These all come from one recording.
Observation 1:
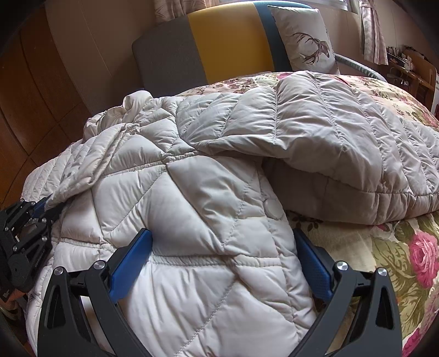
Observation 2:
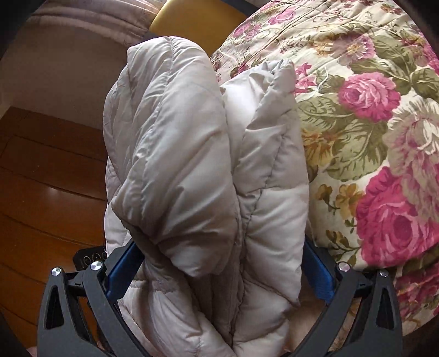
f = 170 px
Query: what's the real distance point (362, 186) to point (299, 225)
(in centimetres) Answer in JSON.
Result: {"result_cm": 4.9}
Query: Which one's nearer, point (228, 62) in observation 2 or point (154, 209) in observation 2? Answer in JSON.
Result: {"result": "point (154, 209) in observation 2"}
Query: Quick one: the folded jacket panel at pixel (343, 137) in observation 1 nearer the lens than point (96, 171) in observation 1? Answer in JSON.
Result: {"result": true}
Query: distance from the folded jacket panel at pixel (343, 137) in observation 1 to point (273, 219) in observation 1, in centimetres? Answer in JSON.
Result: {"result_cm": 7.1}
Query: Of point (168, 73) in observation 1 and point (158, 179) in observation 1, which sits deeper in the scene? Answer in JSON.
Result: {"result": "point (168, 73) in observation 1"}
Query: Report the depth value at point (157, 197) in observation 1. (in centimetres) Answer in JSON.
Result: {"result_cm": 11.4}
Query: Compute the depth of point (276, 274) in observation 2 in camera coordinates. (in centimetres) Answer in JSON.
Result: {"result_cm": 6.8}
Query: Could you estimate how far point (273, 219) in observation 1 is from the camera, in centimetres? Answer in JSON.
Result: {"result_cm": 9.2}
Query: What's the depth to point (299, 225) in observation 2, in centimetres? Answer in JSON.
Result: {"result_cm": 7.0}
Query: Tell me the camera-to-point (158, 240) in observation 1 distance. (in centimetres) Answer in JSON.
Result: {"result_cm": 10.2}
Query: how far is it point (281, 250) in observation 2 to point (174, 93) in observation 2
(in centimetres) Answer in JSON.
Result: {"result_cm": 8.9}
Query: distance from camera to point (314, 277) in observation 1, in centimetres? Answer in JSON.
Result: {"result_cm": 6.6}
